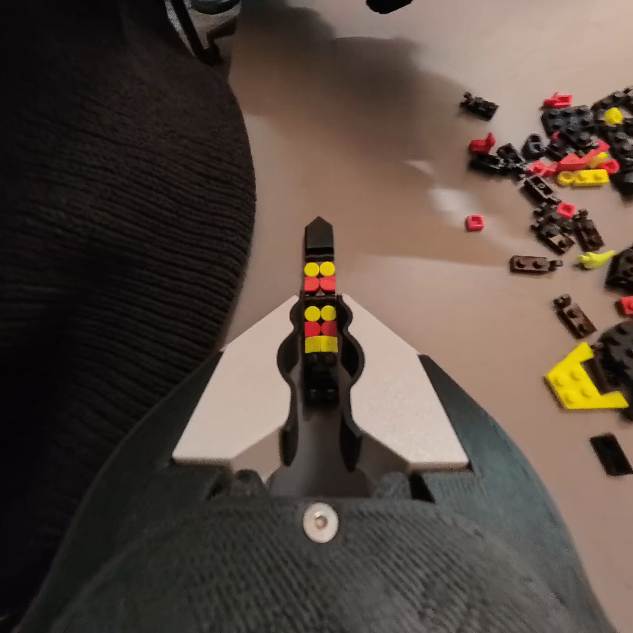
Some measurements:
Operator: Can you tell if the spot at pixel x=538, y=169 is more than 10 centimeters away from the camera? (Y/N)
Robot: Y
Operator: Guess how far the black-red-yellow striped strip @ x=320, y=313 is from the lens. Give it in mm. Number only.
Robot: 149
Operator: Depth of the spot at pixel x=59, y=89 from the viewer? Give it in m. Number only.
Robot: 0.116
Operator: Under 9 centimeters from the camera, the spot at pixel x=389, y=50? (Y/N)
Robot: N
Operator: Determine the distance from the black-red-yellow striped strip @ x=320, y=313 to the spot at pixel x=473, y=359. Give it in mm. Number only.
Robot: 79
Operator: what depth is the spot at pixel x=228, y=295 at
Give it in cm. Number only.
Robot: 15.0
